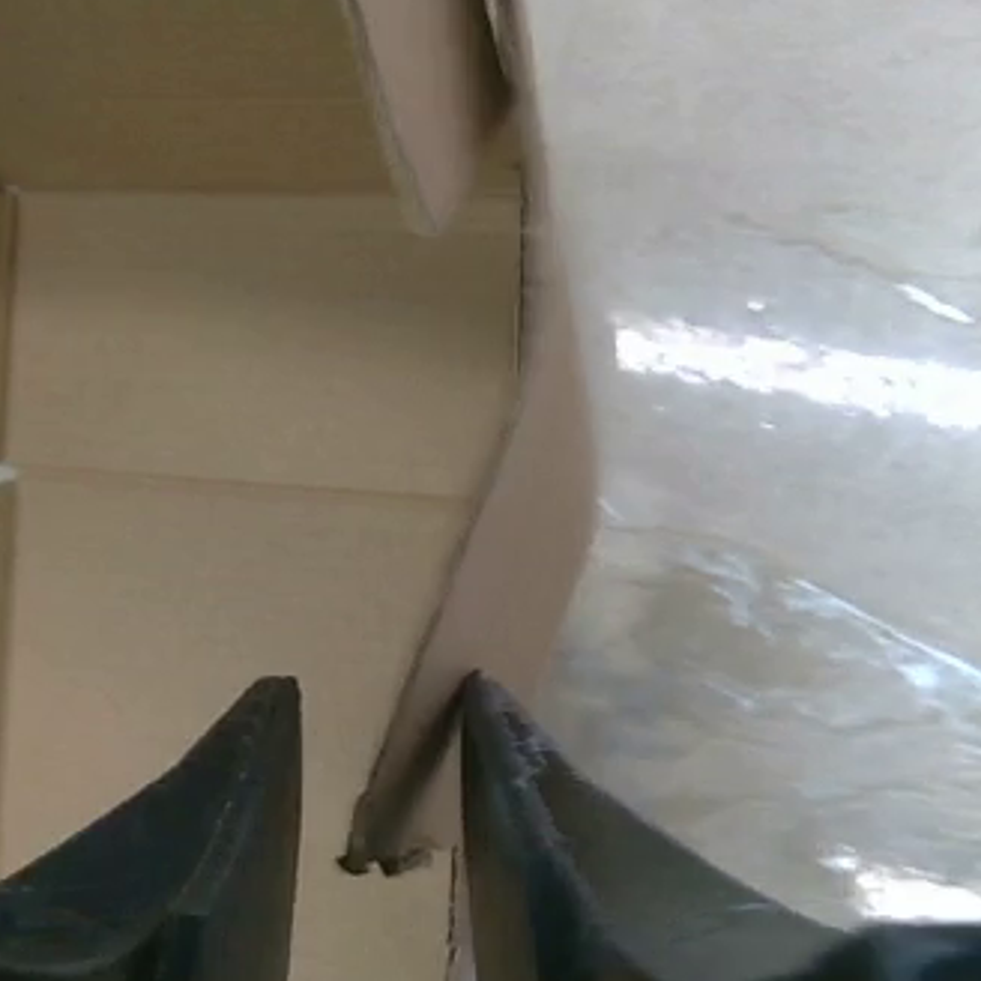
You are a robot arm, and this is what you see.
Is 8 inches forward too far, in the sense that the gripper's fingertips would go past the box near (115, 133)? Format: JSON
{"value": true}
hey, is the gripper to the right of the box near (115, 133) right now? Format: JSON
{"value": true}
